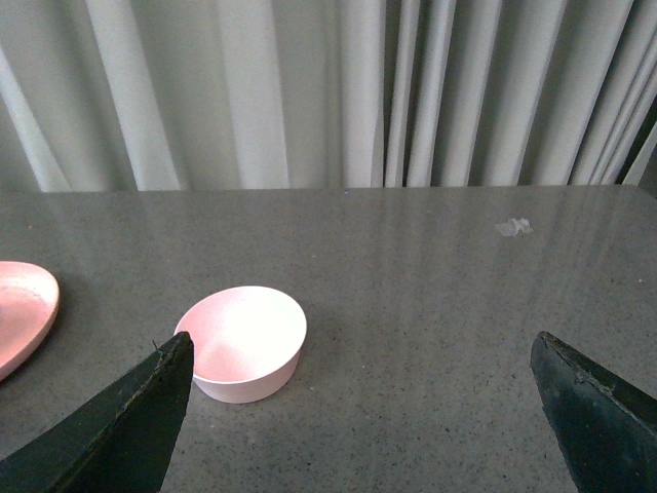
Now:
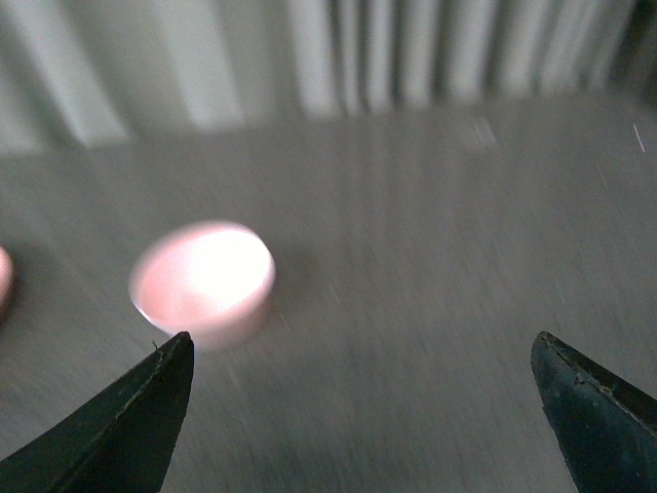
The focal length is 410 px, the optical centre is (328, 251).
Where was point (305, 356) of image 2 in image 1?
[325, 422]
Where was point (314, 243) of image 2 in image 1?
[344, 309]
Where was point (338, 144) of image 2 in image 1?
[375, 215]
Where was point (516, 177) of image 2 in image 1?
[549, 265]
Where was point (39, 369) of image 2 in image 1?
[69, 399]
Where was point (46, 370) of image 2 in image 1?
[76, 401]
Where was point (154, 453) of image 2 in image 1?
on the gripper
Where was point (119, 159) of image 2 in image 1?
[171, 208]
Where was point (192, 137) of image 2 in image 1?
[240, 194]
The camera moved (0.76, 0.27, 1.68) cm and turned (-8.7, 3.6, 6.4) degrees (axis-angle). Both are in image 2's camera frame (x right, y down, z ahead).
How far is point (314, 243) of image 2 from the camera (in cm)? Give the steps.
Match in image 1: (344, 309)
Lens distortion: small
With the camera's turn undone = (344, 309) rotated by (8.7, -3.6, -6.4) degrees = (321, 246)
Parallax in x = 321 − 314 = 7 px, too small to triangulate
Depth ≈ 45.5 cm
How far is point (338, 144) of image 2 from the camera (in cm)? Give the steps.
Match in image 1: (375, 215)
Lens distortion: small
With the camera's turn undone = (375, 215) rotated by (8.7, -3.6, -6.4) degrees = (342, 148)
Parallax in x = 342 − 338 = 4 px, too small to triangulate
Depth ≈ 63.9 cm
